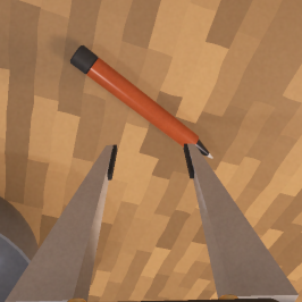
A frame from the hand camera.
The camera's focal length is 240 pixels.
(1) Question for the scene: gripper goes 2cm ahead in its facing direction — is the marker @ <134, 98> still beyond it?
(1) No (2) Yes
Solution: 2
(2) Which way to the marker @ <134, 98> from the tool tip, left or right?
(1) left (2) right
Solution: 1
